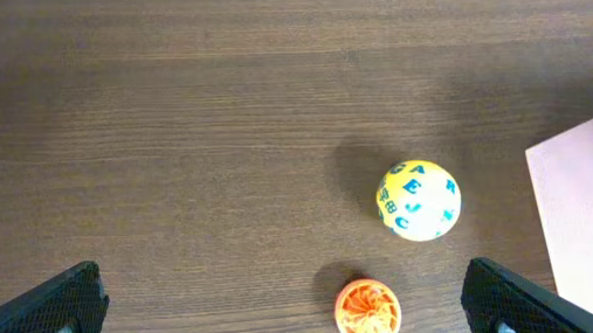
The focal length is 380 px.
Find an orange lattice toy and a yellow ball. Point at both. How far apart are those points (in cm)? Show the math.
Orange lattice toy: at (369, 307), depth ~ 29.8 cm
Yellow ball: at (418, 198), depth ~ 29.0 cm
Offset across the image ~ 9.5 cm
Depth offset = 29.8 - 29.0 = 0.8 cm
Total distance = sqrt(offset across the image**2 + depth offset**2) = sqrt(9.5**2 + 0.8**2) = 9.5 cm
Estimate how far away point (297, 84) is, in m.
0.388
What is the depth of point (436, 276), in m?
0.331
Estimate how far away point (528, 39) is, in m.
0.402
